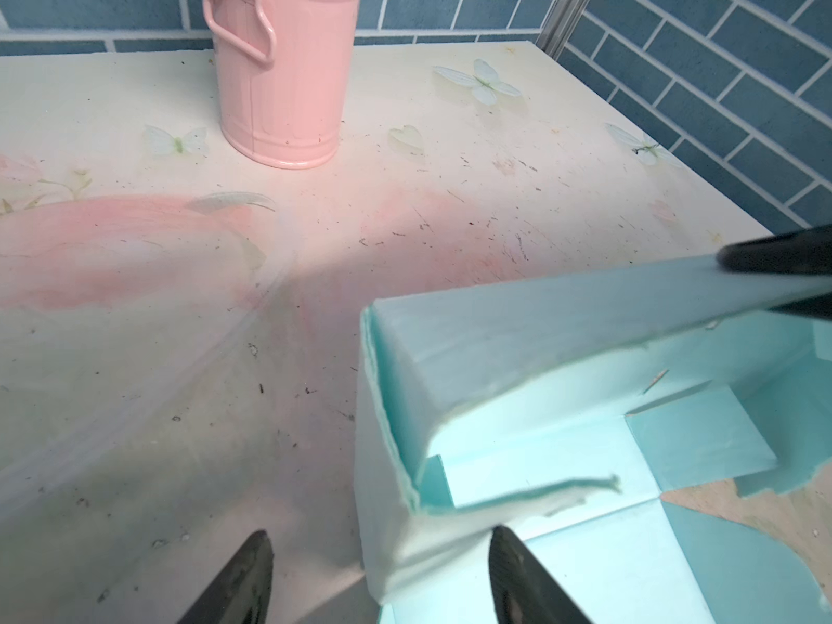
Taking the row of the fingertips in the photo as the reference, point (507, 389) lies above it.
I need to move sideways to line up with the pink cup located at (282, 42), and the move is 5.3 centimeters to the left.
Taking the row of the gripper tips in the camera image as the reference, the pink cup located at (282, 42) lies above it.
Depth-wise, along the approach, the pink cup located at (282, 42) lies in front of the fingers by 19.7 centimeters.
